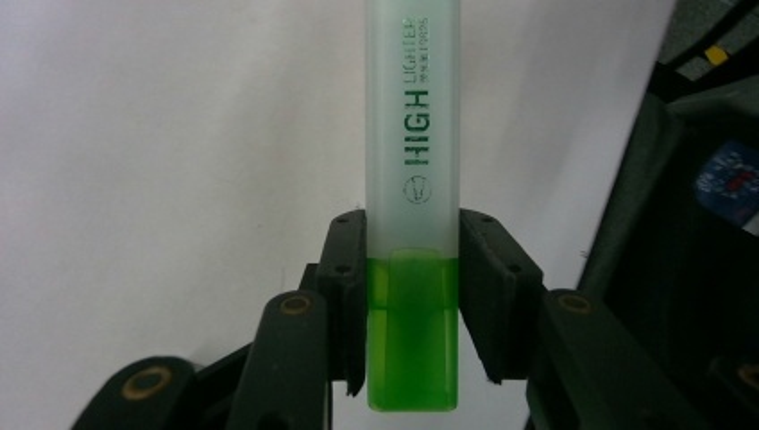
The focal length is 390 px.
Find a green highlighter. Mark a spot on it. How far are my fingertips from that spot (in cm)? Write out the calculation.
Where the fingertips would meet: pixel (412, 241), depth: about 11.4 cm
Green highlighter: pixel (412, 25), depth: about 8.0 cm
Ahead = object depth - fingertip depth = 8.0 - 11.4 = -3.4 cm
Right of the fingertips: about -0.3 cm
Down from the fingertips: about -4.7 cm
Straight-line distance = sqrt(ahead^2 + right^2 + down^2) = sqrt((-3.4)^2 + (-0.3)^2 + (-4.7)^2) = 5.8 cm
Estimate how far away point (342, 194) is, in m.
0.172
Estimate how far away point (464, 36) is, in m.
0.188
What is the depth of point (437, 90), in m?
0.081
